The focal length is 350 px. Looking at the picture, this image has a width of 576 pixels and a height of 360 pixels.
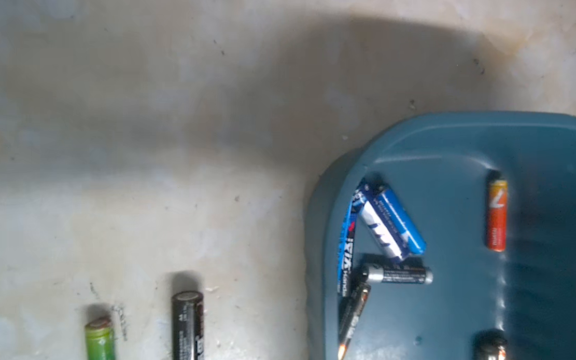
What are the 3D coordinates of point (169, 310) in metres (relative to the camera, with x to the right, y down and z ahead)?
(-0.054, 0.058, 0.173)

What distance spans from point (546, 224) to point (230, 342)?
0.194 meters

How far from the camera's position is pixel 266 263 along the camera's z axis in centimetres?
18.1

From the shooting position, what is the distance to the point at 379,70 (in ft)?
0.618

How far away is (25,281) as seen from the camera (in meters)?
0.161

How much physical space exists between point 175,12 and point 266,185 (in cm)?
8.3

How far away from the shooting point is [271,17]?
0.175 meters

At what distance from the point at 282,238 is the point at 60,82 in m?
0.113

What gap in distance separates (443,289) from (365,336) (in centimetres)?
5.7

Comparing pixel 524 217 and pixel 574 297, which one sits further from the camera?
pixel 524 217

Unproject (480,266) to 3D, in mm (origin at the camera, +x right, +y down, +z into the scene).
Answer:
(125, 53, 208)

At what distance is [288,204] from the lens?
182 mm

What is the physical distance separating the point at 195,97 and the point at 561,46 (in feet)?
0.788

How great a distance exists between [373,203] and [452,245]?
0.066 metres

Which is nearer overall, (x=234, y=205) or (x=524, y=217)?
(x=234, y=205)

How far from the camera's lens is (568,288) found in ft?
0.590

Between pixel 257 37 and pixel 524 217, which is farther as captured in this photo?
pixel 524 217

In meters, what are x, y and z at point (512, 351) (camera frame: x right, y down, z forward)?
(0.151, 0.109, 0.210)

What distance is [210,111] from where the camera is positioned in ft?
0.564

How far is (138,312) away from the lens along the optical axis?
17.0 centimetres

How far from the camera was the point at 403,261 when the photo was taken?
19.4 centimetres
